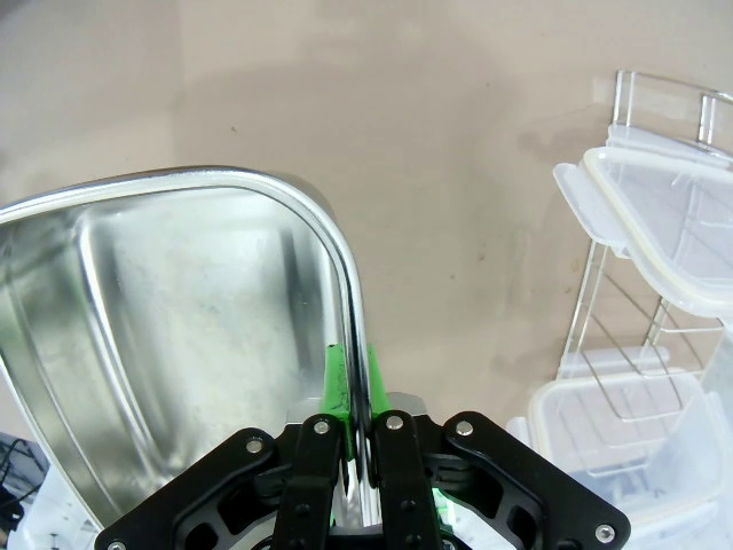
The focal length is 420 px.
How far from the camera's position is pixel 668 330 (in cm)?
31.0

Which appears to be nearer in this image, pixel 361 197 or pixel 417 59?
pixel 417 59

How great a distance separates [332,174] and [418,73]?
0.285 ft

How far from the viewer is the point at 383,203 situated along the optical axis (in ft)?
0.90

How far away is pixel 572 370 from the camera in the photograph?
1.088ft

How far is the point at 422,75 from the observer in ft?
0.78

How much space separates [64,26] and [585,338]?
0.51 m

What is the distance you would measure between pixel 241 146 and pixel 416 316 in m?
0.18

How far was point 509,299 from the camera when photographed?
30.4 centimetres

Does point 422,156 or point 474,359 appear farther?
point 474,359

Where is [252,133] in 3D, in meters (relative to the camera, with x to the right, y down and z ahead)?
(-0.080, -0.100, 0.259)

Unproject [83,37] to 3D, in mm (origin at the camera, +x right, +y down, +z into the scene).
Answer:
(-226, -192, 227)

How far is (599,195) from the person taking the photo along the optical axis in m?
0.18

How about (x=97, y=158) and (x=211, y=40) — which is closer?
(x=211, y=40)

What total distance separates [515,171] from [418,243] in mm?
84

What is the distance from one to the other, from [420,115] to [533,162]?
0.269 ft

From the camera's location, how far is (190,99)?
0.25 meters

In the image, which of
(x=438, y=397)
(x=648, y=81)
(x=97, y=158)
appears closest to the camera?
(x=648, y=81)

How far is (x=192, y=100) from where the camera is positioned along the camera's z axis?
25.0 cm

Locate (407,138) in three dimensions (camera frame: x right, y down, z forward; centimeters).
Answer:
(2.3, -9.3, 25.5)

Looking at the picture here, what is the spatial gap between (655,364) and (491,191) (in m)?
0.25

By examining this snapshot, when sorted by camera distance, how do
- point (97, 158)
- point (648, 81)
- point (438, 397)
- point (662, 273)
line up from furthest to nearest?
point (438, 397) → point (97, 158) → point (648, 81) → point (662, 273)

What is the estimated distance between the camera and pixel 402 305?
12.17 inches
